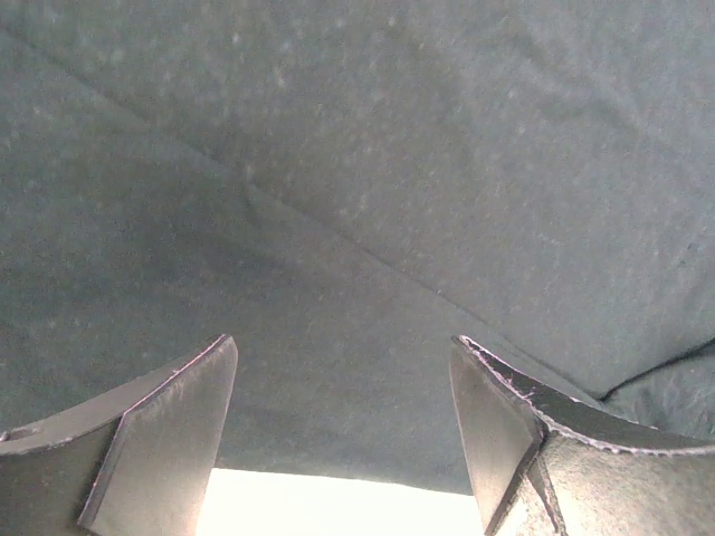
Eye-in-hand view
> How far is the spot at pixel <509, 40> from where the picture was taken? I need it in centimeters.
20.1
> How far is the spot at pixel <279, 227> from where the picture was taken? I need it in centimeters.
18.6
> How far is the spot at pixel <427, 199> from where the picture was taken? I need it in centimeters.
21.2
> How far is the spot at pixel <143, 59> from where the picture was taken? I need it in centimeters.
14.6
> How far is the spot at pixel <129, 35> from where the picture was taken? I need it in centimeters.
14.2
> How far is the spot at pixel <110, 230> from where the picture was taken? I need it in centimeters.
15.9
